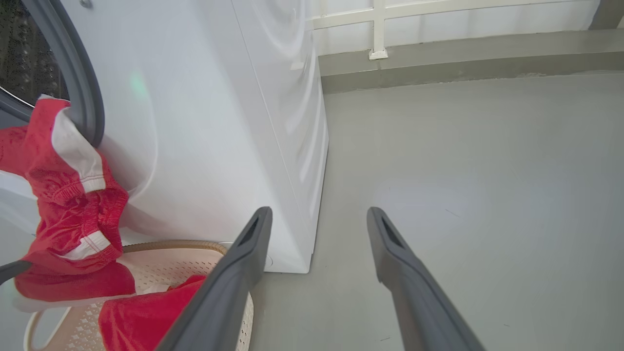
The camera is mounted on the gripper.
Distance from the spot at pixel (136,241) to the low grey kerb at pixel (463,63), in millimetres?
1139 mm
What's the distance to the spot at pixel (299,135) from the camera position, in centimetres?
40 cm
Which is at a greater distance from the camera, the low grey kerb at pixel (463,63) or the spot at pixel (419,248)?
the low grey kerb at pixel (463,63)
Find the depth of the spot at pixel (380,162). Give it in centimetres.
68 cm
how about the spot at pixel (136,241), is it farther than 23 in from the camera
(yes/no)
no
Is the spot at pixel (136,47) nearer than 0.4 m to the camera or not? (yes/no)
yes
